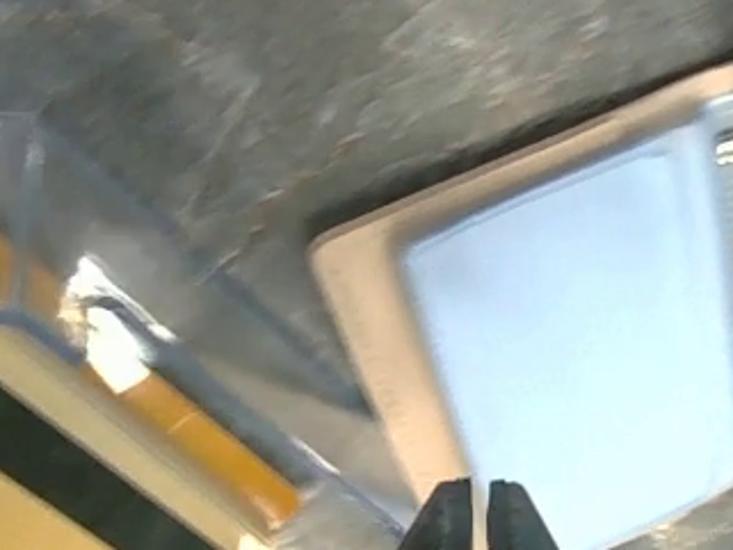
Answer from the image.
1. I'd like to know which is nearer the camera: pixel column 435, row 44 or pixel column 601, row 375.
pixel column 435, row 44
2. I'd like to know which is nearer the camera: pixel column 396, row 441 or pixel column 181, row 112.
pixel column 181, row 112
3. distance from camera to pixel column 606, row 334 (centimetres)?
19.0 centimetres from the camera.
4. Does pixel column 156, row 332 sit beyond the 30 centimetres mark from the camera? Write 1 for yes and 0 for no.
0
5. Where along the depth axis is pixel column 17, row 507, counting from the camera (centimetres)?
That's 17.3 centimetres.
